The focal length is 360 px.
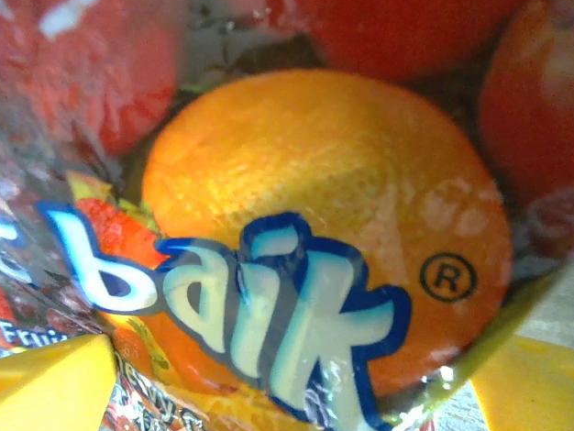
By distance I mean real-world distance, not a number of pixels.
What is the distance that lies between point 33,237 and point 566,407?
0.358ft

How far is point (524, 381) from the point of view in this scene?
0.073m

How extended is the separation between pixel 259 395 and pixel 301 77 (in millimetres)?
60

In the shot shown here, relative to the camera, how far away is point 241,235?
60mm

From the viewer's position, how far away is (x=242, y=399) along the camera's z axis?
0.074 meters

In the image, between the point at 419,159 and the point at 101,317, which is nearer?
the point at 419,159

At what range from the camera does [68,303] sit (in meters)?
0.086

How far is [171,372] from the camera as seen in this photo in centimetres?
7.9

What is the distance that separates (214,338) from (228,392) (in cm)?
1.4

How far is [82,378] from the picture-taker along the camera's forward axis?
0.081 metres

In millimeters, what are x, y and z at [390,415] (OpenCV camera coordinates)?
(20, 39, 69)

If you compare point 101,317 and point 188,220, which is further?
point 101,317

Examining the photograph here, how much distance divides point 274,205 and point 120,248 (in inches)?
1.35

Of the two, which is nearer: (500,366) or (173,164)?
(173,164)

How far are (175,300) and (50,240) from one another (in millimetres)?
31

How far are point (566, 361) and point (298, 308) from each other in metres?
0.056

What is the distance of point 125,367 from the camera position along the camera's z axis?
0.090 m

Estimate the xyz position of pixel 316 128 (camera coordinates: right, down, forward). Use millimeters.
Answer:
(4, -13, 52)

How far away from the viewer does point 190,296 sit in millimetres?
69

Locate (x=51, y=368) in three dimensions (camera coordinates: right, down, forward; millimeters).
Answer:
(-48, 31, 72)

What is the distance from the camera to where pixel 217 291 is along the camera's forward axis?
0.066 meters
